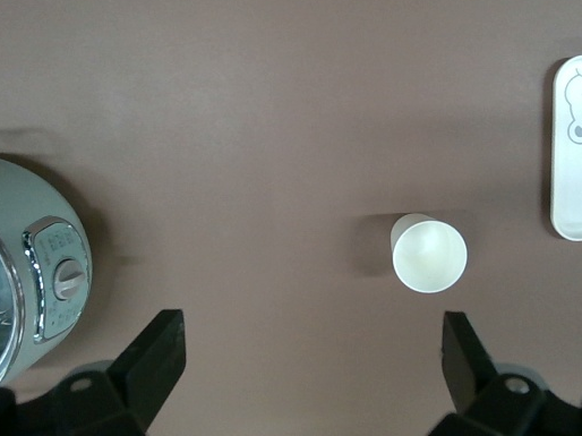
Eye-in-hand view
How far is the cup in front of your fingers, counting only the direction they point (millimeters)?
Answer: ~295 millimeters
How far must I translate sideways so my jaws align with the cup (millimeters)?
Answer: Right by 103 millimeters
